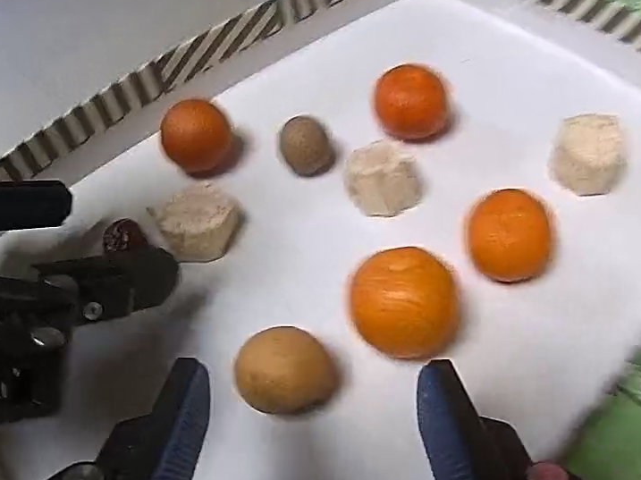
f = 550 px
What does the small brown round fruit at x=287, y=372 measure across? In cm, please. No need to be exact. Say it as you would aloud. Three centimetres
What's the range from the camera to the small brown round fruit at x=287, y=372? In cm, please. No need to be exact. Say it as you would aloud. Fifteen centimetres
